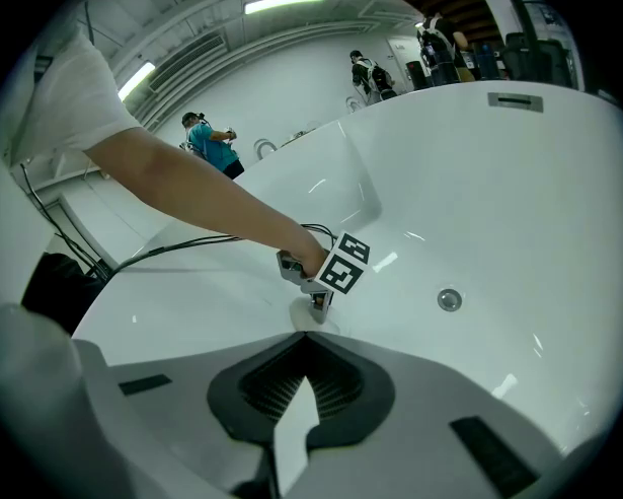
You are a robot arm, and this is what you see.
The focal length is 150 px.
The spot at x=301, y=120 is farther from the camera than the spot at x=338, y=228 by 163.8 cm.
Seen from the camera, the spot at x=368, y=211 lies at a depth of 71.3 cm.
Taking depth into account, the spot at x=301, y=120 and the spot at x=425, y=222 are 304.8 cm apart.
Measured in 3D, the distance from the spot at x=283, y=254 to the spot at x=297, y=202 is 47.4 cm.
